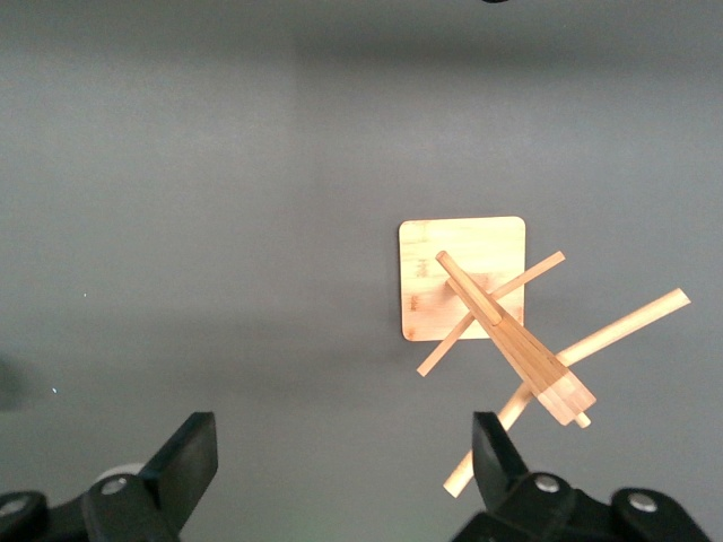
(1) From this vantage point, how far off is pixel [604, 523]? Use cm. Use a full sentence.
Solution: From the lens, pixel [604, 523] is about 9.8 cm away.
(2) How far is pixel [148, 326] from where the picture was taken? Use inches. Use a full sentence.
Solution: The estimated depth of pixel [148, 326] from the camera is 23.6 in.
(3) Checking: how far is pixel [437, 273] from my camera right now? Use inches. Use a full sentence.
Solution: Looking through the camera, pixel [437, 273] is about 22.3 in away.
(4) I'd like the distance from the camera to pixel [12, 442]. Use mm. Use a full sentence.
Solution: The camera is separated from pixel [12, 442] by 633 mm.
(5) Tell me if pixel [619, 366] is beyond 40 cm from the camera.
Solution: yes
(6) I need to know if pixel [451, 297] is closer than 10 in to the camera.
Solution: no
